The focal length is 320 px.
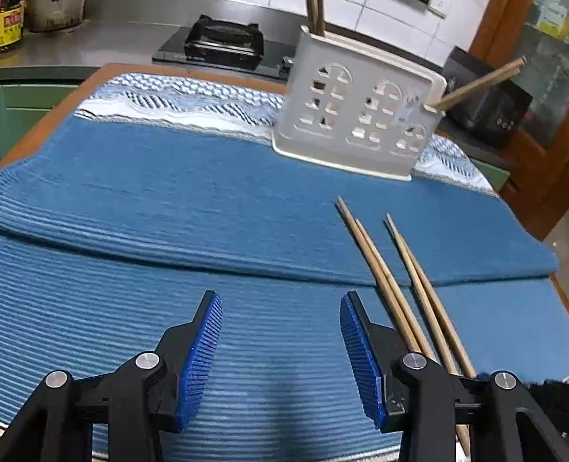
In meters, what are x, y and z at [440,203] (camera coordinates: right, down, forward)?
(0.207, -0.035, 0.388)

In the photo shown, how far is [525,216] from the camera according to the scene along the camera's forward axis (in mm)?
856

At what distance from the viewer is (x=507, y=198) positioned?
0.911 metres

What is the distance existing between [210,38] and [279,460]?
857 millimetres

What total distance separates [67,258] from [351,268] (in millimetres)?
226

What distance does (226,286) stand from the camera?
8.86 inches

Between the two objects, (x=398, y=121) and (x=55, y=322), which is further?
(x=398, y=121)

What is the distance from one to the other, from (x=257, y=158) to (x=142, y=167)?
124 millimetres

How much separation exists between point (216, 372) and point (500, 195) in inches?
44.20

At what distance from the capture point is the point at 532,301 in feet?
1.014

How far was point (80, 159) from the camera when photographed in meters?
0.260

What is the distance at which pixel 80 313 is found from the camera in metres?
0.173

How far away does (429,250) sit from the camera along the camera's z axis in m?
0.307

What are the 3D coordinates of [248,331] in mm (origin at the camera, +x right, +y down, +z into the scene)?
(-24, 67, 205)

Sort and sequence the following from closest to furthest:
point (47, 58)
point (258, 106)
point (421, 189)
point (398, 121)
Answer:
1. point (398, 121)
2. point (421, 189)
3. point (258, 106)
4. point (47, 58)

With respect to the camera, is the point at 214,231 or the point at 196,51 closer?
the point at 214,231

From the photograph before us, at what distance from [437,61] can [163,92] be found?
1.171 meters

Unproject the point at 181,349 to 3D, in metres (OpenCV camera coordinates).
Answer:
(-0.029, 0.034, 0.084)

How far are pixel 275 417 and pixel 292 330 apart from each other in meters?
0.064

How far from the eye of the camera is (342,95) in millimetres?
311

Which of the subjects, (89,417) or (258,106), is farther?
(258,106)

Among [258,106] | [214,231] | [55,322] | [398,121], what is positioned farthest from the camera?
[258,106]

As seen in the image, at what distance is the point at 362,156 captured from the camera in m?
0.366
